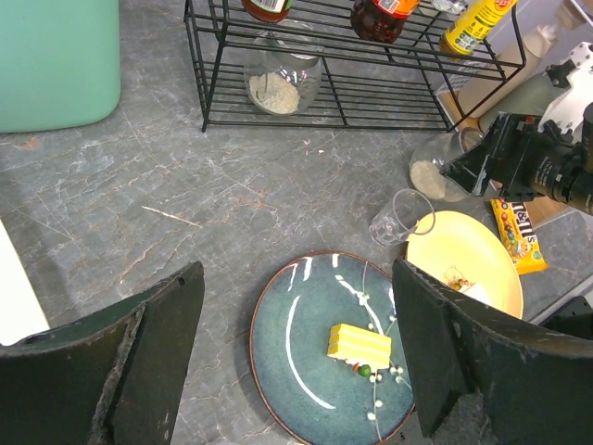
Of two statements, 'the small yellow bottle at column 476, row 22 is left of the centre' and 'the small yellow bottle at column 476, row 22 is right of the centre', which is true, the second or the first?
the second
Would the test x > width / 2 evaluate to true for the small yellow bottle at column 476, row 22?
yes
